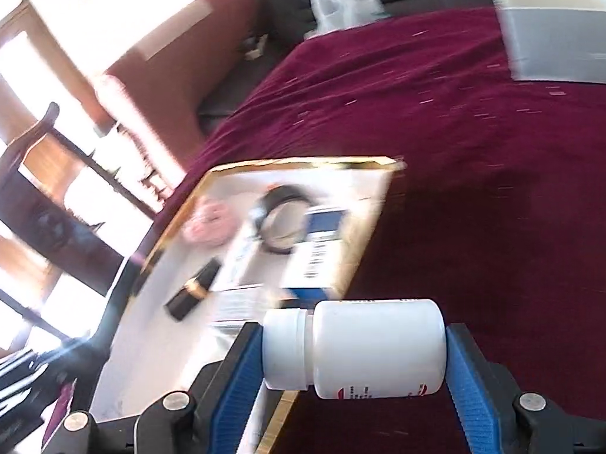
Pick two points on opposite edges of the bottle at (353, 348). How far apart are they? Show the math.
Physical size ≈ 3.2 cm
Edge pixels: (353, 300), (355, 399)
Size in the image = √((355 − 353)² + (399 − 300)²) = 99 px
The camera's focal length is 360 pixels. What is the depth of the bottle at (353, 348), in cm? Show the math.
Distance = focal length × physical size ÷ size in the image = 360 × 3.2 ÷ 99 = 11.6 cm
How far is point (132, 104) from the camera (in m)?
1.063
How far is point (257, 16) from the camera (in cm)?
142.8
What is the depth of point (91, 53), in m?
2.146
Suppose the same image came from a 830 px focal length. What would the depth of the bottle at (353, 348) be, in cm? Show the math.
Distance = focal length × physical size ÷ size in the image = 830 × 3.2 ÷ 99 = 26.8 cm
